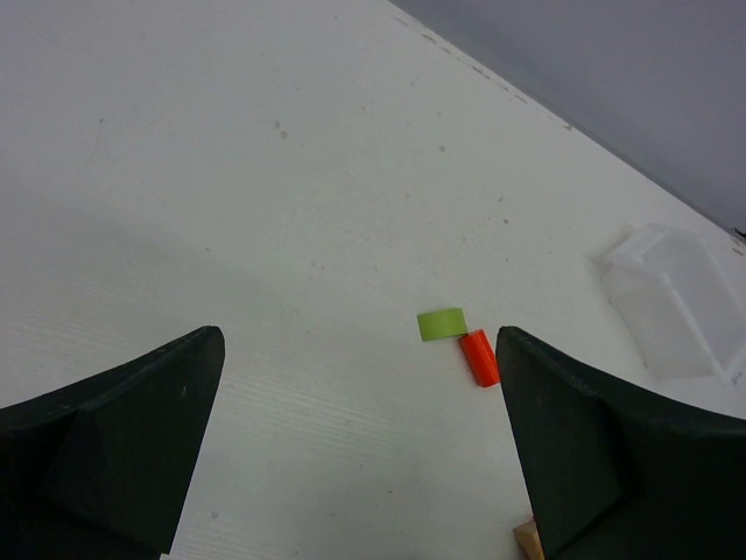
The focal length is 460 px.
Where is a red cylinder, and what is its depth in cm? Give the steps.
Location: (479, 356)
Edge pixels: (468, 334), (494, 384)
Apparent size = √((494 − 468)² + (384 − 334)²) = 56 px
Physical size ≈ 5.2 cm
Depth = focal length × physical size ÷ apparent size = 460 × 5.2 ÷ 56 = 42.7 cm
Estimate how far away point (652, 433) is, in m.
0.07
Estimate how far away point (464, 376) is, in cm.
42.9
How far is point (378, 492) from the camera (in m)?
0.36
